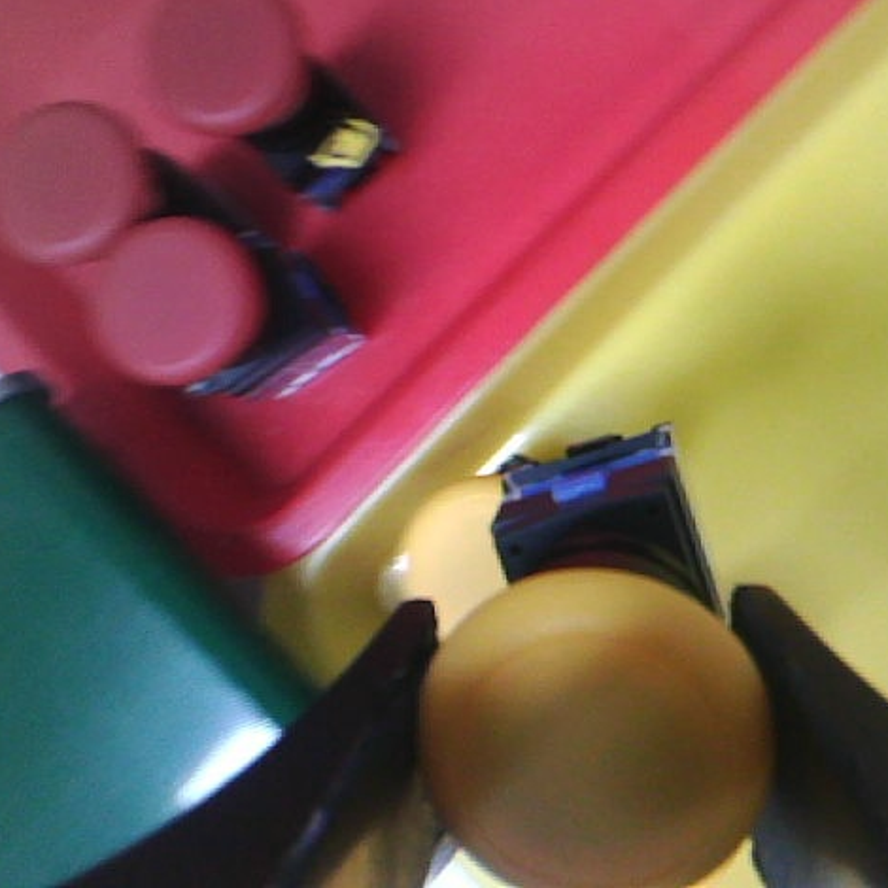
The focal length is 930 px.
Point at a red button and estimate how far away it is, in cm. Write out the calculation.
Position in the image: (178, 301)
Opposite edges: (145, 381), (214, 227)
Size in pixels = √((214 - 145)² + (381 - 227)²) = 169 px
Actual size ≈ 3.9 cm
Depth = focal length × actual size / size in pixels = 930 × 3.9 / 169 = 21.5 cm
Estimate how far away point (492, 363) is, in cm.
25.5
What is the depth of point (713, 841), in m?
0.089
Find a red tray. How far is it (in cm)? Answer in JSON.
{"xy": [548, 108], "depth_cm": 28.6}
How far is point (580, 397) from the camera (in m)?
0.283
